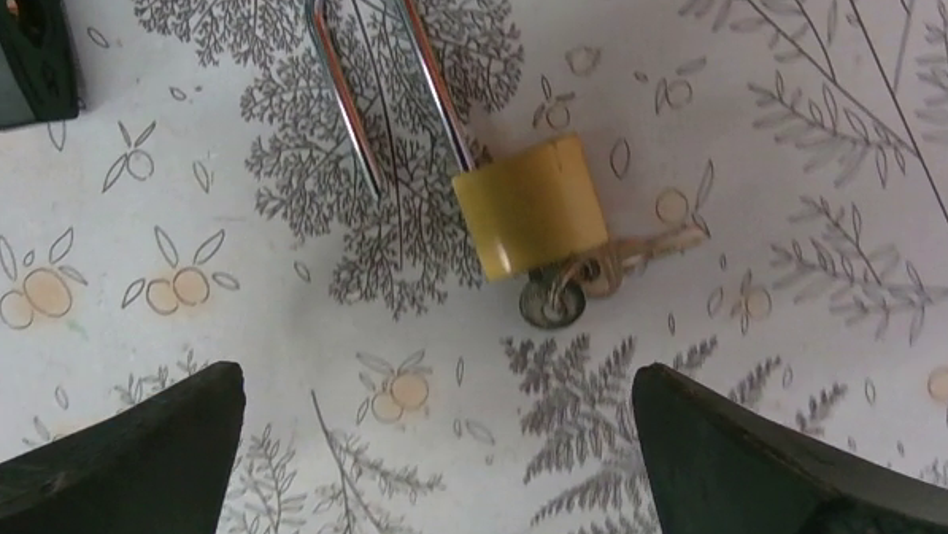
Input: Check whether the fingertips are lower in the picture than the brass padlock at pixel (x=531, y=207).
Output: Yes.
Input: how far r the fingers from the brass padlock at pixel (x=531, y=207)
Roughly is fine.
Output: Looks like 4cm.
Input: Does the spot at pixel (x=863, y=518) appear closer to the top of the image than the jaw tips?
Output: No.
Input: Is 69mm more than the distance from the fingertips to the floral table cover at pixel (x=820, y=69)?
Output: No
